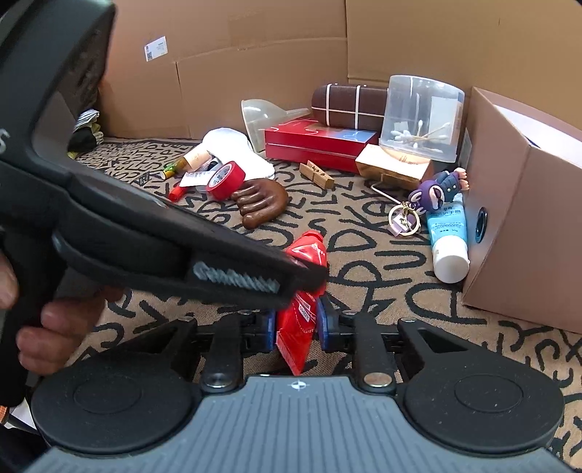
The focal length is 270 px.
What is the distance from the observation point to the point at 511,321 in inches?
5.80

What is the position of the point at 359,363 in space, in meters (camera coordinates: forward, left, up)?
(0.065, -0.016, -0.033)

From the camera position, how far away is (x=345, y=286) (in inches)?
7.52

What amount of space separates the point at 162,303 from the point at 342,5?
1.390 ft

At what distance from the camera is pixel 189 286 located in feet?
0.235

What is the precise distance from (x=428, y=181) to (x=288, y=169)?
18.6 centimetres

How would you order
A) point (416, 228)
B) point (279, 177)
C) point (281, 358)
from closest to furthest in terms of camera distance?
1. point (281, 358)
2. point (416, 228)
3. point (279, 177)

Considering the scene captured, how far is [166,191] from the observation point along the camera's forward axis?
34.1 cm

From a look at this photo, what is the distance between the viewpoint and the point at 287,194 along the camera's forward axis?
0.903 ft

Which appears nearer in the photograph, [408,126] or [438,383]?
[438,383]

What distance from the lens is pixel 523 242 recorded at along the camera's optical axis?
119mm

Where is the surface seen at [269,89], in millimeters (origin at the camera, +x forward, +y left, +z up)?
(407, 49, 244)

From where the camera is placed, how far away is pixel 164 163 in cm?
43.8

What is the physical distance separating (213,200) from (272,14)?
311 millimetres

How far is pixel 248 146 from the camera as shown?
0.414 metres

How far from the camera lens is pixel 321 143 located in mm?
325

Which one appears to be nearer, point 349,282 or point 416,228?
point 349,282

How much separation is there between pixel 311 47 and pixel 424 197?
287 millimetres

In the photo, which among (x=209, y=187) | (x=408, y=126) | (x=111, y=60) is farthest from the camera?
(x=111, y=60)

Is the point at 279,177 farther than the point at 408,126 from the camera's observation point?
Yes

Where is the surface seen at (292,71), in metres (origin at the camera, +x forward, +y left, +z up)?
(0.373, 0.011, 0.260)

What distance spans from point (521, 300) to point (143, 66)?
2.452 feet

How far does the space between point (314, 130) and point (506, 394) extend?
351 mm
